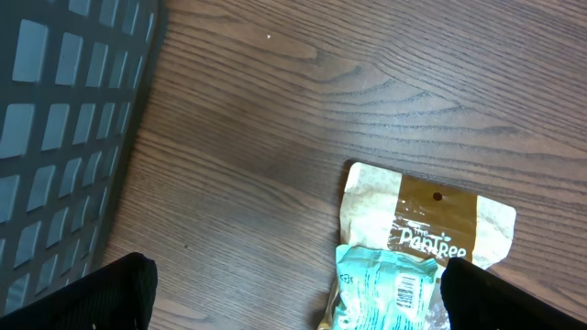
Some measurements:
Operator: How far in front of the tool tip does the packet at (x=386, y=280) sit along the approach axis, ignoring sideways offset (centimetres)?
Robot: Around 10.1 cm.
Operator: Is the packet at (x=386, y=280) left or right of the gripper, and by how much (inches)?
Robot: Right by 2.9 in.
